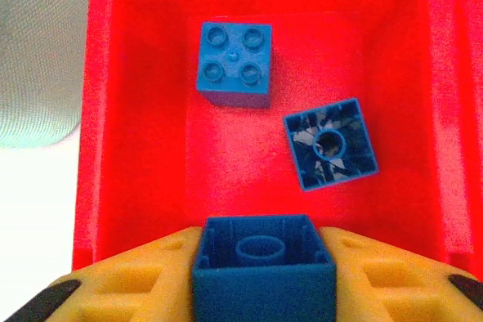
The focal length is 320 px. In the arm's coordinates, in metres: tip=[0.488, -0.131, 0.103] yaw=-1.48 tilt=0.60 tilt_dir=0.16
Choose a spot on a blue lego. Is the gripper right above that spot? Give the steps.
Blue lego: at (264, 273)
Where the gripper would land: (263, 244)
Error right in the picture ≈ 0.002 m
Error up in the picture ≈ -0.001 m
Picture right, in the arm's axes = (cos(yaw), sin(yaw)) = (cos(-1.48), sin(-1.48)) = (0.091, -0.996)
Picture up, in the arm's axes = (-sin(yaw), cos(yaw)) = (0.996, 0.091)
Move = error right · picture right + error up · picture up = 0.002 · (0.091, -0.996) + (-0.001) · (0.996, 0.091) = (-0.001, -0.002) m
New position = tip + move = (0.488, -0.131) + (-0.001, -0.002) = (0.487, -0.133) m
Length of the move = √((-0.001)² + (-0.002)²) = 0.002 m
Lined up (within 0.02 m)? 0.002 < 0.02, so yes
